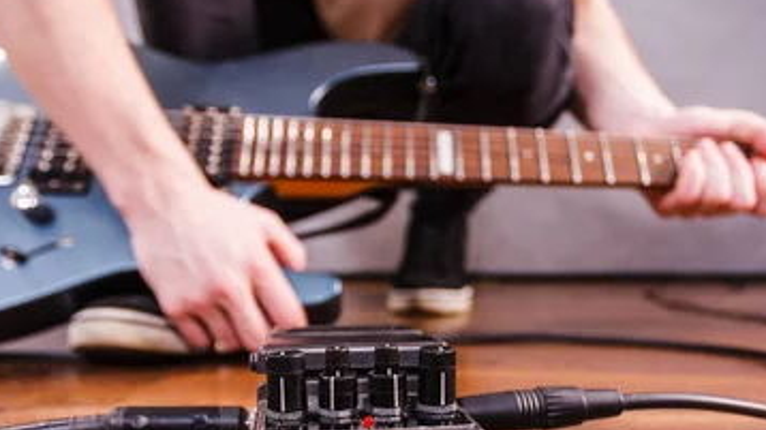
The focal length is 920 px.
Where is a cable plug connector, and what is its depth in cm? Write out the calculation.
Pixel: (540, 407)
Endpoints: (465, 411), (621, 403)
Span in pixels = sqrt((621 - 465)^2 + (411 - 403)^2) = 156 px
Actual span: about 6.1 cm
Distance from the camera = focal length * actual span / span in pixels = 920 * 6.1 / 156 = 36.0 cm
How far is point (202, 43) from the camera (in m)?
0.75
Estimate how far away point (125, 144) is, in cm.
54.6
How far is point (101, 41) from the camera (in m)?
0.53
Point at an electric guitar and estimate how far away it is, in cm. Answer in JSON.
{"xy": [251, 129], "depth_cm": 64.8}
